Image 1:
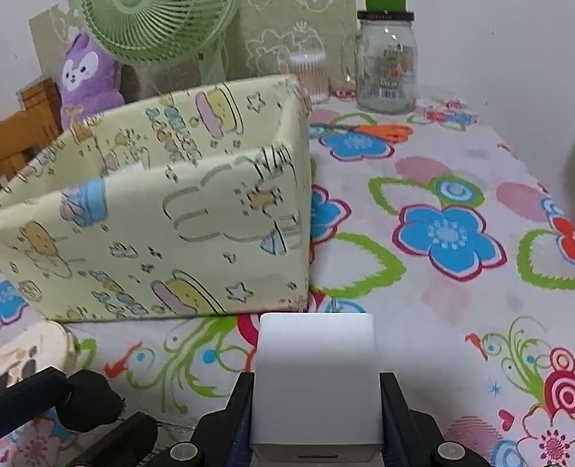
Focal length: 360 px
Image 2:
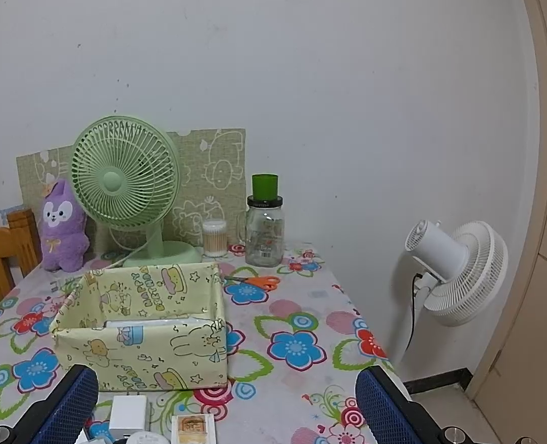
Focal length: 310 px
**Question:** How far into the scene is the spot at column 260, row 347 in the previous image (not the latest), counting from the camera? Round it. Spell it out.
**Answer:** eleven centimetres

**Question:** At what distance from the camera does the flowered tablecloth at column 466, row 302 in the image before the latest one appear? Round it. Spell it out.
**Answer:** nineteen centimetres

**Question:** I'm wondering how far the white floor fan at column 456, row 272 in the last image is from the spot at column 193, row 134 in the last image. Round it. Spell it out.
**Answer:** seventy-one centimetres

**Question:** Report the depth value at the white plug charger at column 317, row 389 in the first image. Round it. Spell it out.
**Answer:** ten centimetres

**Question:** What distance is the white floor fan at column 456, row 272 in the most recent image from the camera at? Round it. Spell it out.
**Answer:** sixty-eight centimetres

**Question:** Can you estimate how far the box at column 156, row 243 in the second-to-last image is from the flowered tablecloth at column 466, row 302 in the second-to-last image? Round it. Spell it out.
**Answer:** seventeen centimetres

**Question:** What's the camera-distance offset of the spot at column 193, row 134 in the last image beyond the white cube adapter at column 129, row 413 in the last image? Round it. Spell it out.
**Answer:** forty-four centimetres

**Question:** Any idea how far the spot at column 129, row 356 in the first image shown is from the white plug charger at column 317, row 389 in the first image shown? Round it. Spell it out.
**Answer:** fourteen centimetres

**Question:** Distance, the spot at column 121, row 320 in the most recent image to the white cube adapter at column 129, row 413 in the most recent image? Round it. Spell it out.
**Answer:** twenty centimetres

